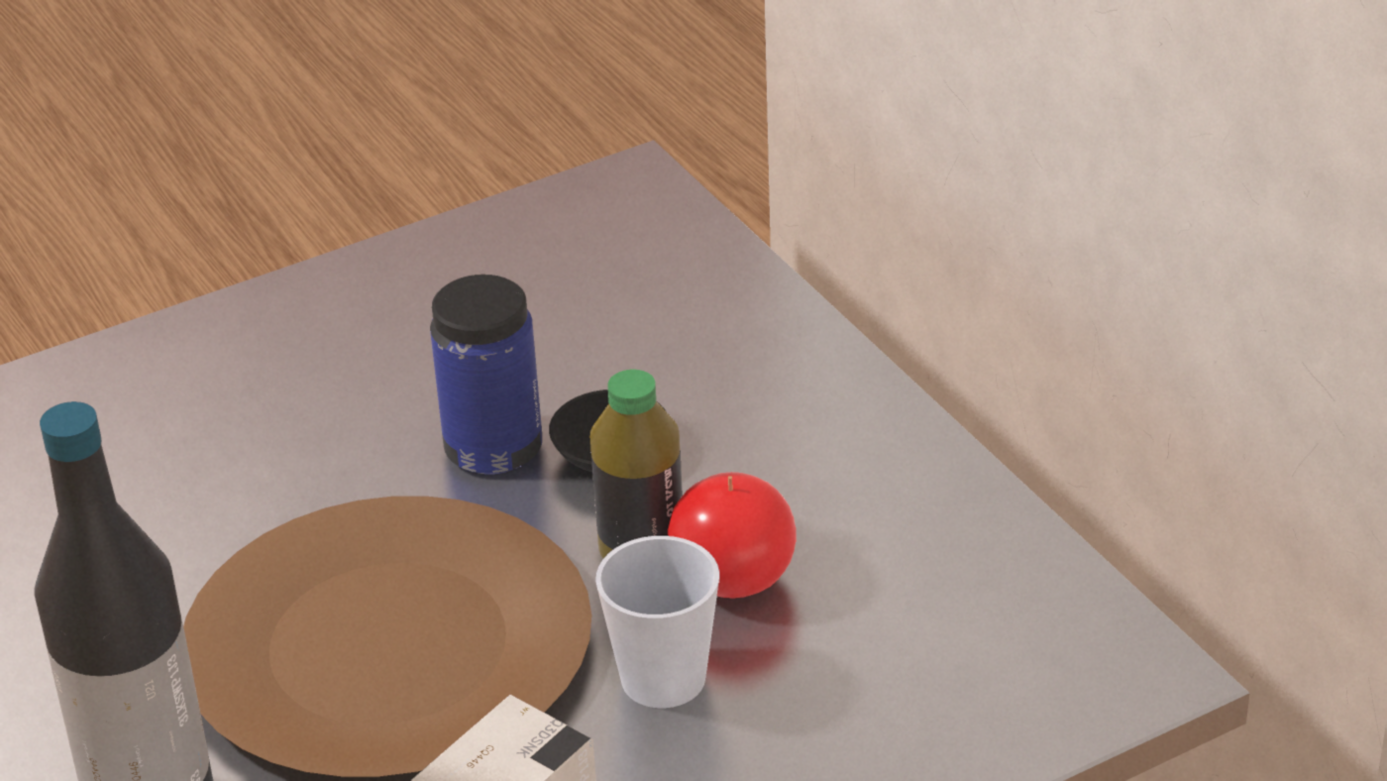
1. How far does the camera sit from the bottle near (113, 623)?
5.1 ft
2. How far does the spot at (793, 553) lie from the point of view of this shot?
6.0 ft
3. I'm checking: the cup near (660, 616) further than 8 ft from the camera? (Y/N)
N
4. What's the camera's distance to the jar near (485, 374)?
6.2 ft
